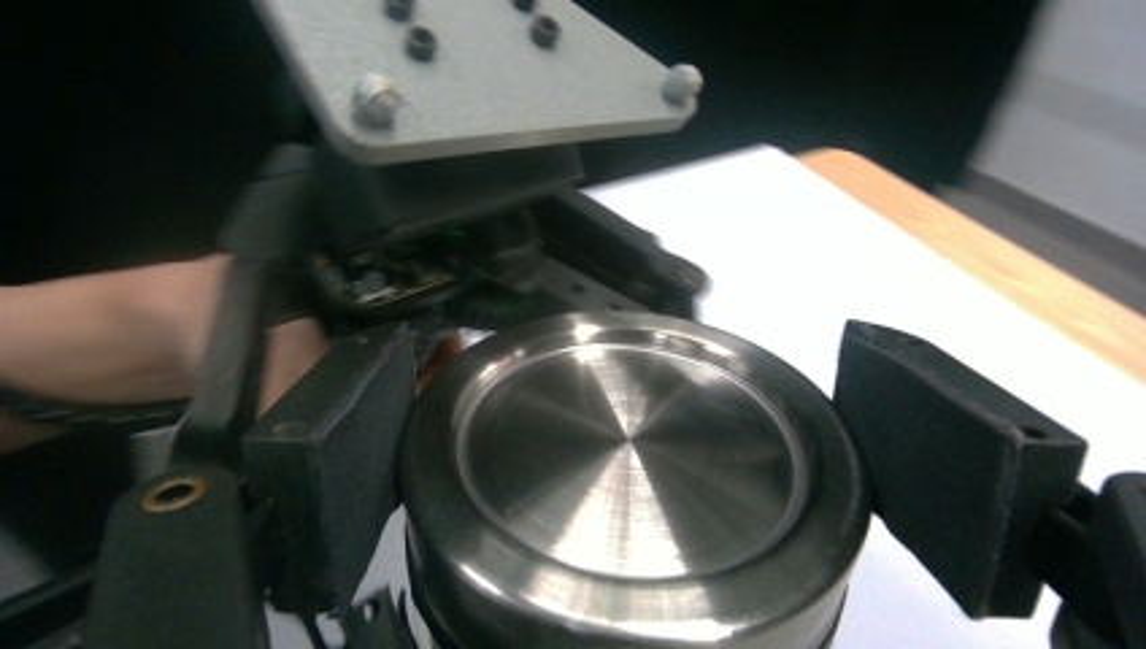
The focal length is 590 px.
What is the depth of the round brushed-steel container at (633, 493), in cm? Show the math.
True size ≈ 6.3 cm
Opposite edges: (401, 481), (863, 481)
Apparent size = 863 − 401 = 462 px
Distance from the camera = focal length × true size ÷ apparent size = 590 × 6.3 ÷ 462 = 8.0 cm
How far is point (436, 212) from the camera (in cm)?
10.0
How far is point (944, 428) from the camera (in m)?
0.074
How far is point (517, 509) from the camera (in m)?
0.076
